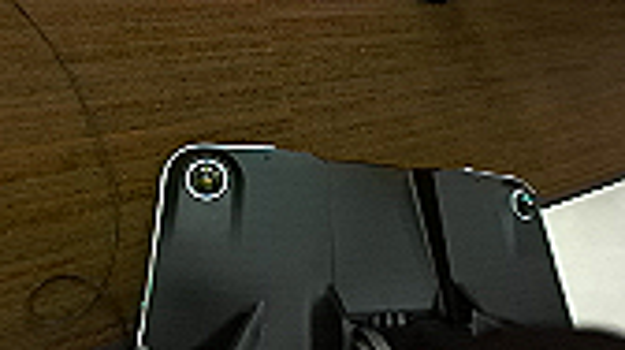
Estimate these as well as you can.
How far is pixel <522, 169> from me, looking through this camera? [centimetres] Leave out the unit.
100
How far is pixel <191, 251> from me, looking through this camera? [centimetres] Leave out the unit.
43
How far is pixel <325, 314> from me, looking through this camera? [centimetres] Leave out the unit.
44
How far is pixel <470, 35> from me, looking through this camera? [centimetres] Leave out the unit.
105
How far is pixel <329, 98> from me, looking through this camera? [centimetres] Leave out the unit.
84
How far is pixel <455, 206> from me, looking through this camera? [centimetres] Leave out the unit.
57
What's the z-distance of pixel <42, 20> from the camera? [centimetres] Leave out the unit.
72
